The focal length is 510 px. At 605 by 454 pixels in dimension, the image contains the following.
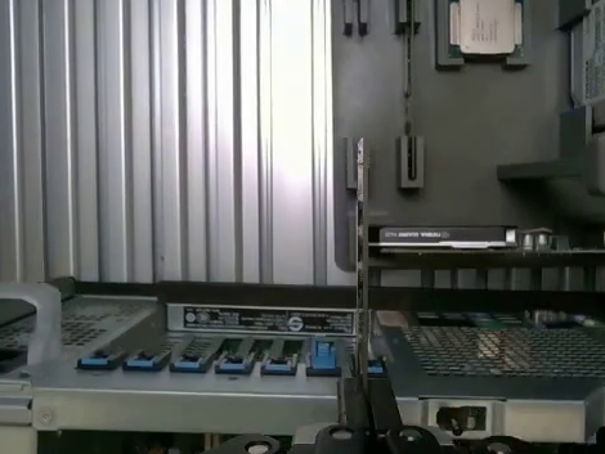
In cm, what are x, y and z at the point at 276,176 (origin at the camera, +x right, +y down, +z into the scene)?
(-1.9, -3.7, 36.9)

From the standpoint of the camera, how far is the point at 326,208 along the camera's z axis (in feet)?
1.205

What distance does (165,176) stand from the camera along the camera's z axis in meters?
0.372

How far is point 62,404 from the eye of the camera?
0.210 m

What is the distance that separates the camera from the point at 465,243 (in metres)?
0.282

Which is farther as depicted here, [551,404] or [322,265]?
[322,265]

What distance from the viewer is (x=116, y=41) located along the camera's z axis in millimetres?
367

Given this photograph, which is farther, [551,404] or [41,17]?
[41,17]

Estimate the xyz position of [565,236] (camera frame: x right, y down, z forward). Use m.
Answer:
(0.149, 0.005, 0.280)

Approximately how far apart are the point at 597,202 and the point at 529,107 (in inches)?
3.29

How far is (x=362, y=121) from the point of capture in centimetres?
35.2

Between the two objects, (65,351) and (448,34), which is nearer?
(65,351)

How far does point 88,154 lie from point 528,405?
0.325 metres

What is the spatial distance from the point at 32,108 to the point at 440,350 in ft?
1.070

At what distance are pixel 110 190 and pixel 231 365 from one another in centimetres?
20.0

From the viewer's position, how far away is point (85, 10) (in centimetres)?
36.6

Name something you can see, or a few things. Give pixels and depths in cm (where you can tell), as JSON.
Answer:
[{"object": "ram", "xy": [359, 238]}, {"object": "expansion card", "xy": [492, 238], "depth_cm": 28.0}, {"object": "processor", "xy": [487, 22], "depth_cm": 33.0}, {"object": "grey parts holder", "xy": [455, 122], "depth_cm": 34.9}]

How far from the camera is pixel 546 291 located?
353 mm
